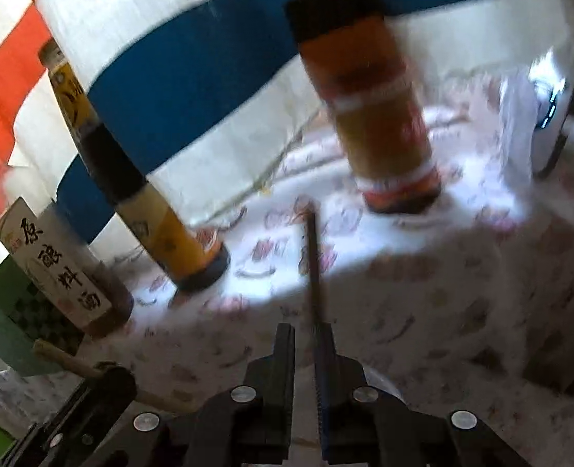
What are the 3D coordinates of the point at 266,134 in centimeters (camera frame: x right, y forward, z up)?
(-1.2, 17.9, 5.8)

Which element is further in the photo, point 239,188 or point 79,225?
point 79,225

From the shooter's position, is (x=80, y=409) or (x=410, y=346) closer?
(x=80, y=409)

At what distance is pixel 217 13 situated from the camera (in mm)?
141

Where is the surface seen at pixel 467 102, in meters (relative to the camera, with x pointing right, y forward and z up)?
(0.147, 0.215, 0.111)

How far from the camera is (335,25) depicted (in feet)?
0.529

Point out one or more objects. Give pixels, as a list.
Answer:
- thin chopstick (314, 263)

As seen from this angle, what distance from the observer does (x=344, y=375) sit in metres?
0.087

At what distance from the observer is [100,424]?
0.098 meters

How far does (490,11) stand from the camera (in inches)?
4.65

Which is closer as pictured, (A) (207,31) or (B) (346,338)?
(A) (207,31)

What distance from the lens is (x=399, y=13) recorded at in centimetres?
14.1

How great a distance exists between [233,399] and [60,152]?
0.267 meters

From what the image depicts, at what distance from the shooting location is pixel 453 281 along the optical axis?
0.196m

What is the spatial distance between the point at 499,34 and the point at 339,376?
0.643ft

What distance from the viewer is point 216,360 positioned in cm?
25.4

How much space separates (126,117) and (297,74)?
0.113 meters

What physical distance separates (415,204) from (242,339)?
0.164m
